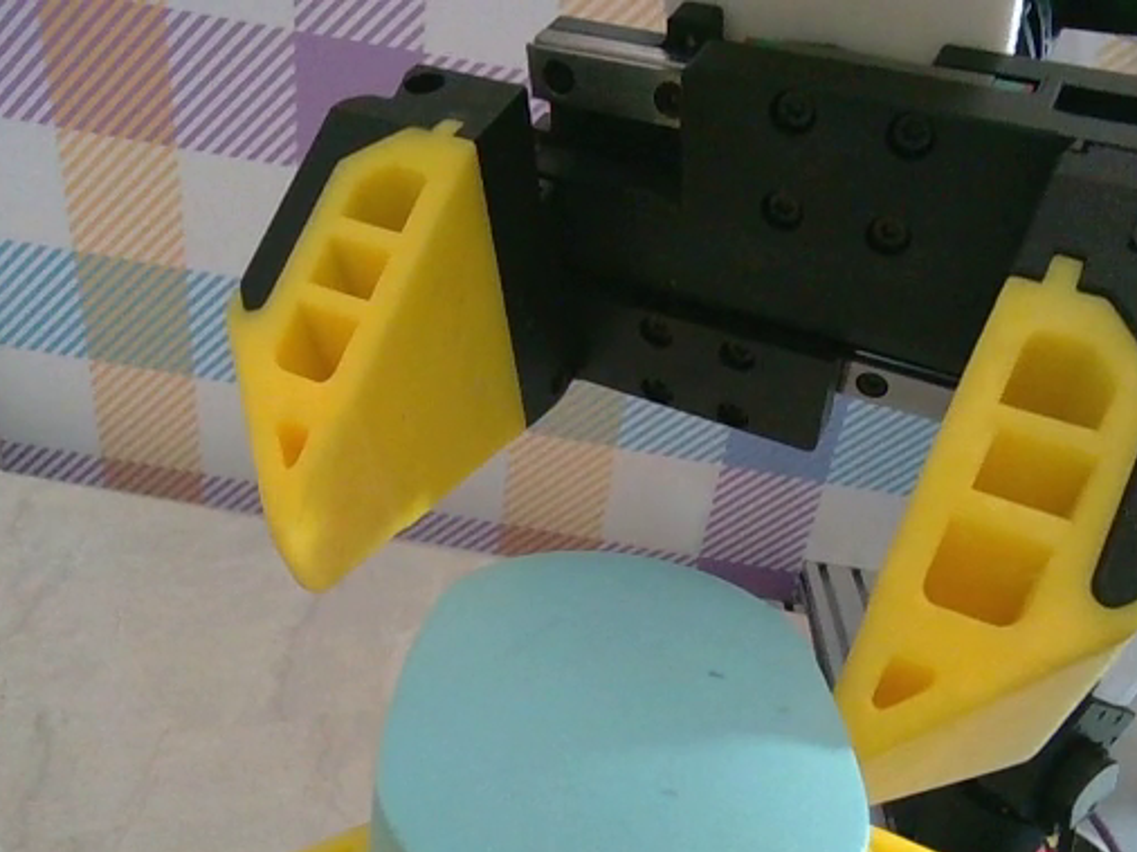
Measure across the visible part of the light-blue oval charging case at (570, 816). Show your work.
True span ≈ 3.6 cm
Edge pixels: (374, 816), (866, 816)
Span in the image = 866 - 374 = 492 px
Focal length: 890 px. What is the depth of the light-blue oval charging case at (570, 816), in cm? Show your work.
Depth = focal length × true span / span in the image = 890 × 3.6 / 492 = 6.5 cm
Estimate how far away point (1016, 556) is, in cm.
9.3
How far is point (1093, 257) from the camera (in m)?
0.098
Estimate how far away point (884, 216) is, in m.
0.128
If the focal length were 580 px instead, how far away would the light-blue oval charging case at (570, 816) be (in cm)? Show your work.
Depth = focal length × true span / span in the image = 580 × 3.6 / 492 = 4.2 cm
